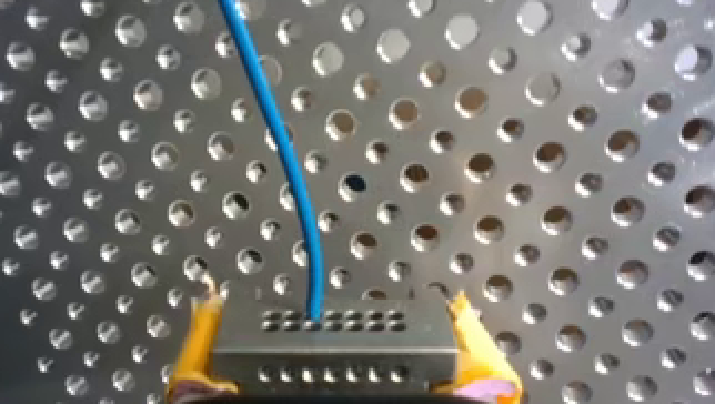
Give me the range from the camera to the spot at (12, 198).
Roughly 231 millimeters from the viewpoint.
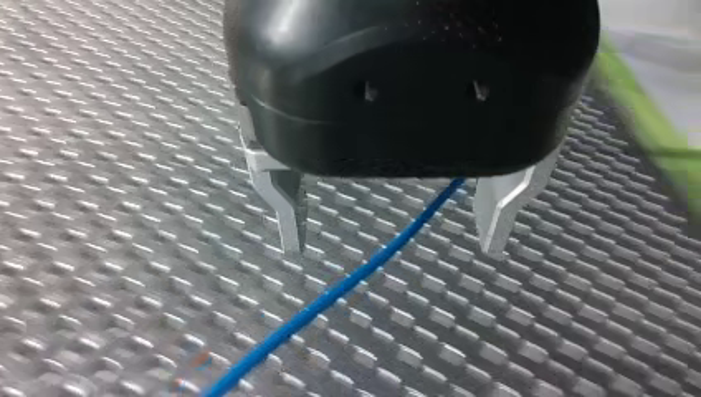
Give me the range from the camera to the spot at (374, 250).
Roughly 259 millimeters from the viewpoint.
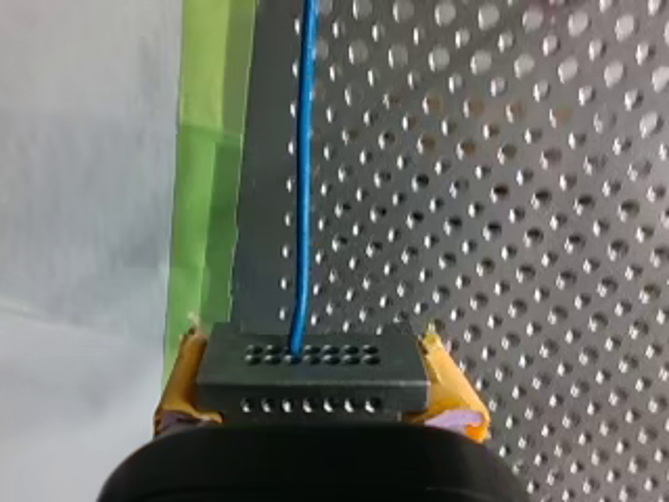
Give me the range from the camera to the spot at (51, 350).
Roughly 445 millimeters from the viewpoint.
